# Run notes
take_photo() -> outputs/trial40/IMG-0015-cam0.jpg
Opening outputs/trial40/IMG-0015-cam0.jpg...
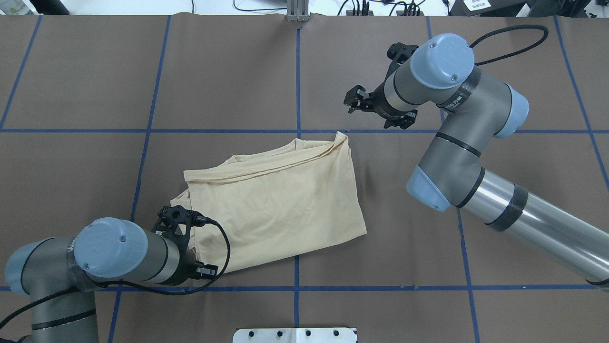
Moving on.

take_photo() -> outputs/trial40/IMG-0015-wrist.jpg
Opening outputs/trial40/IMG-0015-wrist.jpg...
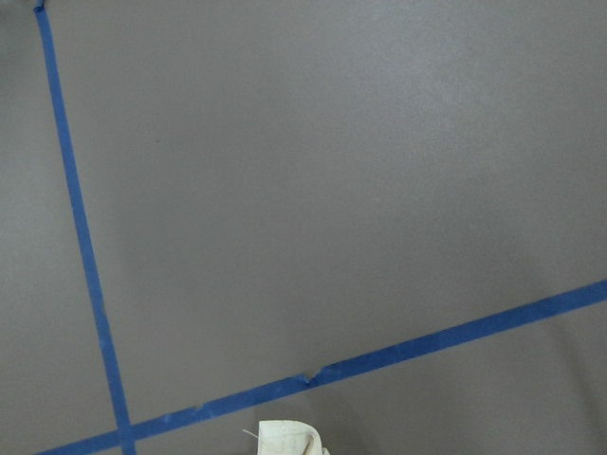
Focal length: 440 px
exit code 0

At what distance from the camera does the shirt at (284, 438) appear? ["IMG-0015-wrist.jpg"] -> 10.0 inches
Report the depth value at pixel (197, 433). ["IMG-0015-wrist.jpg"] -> 10.7 inches
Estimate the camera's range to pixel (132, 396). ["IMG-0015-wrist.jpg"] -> 11.3 inches
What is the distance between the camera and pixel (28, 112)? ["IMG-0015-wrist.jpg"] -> 13.8 inches
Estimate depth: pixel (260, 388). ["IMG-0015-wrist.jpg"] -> 10.5 inches
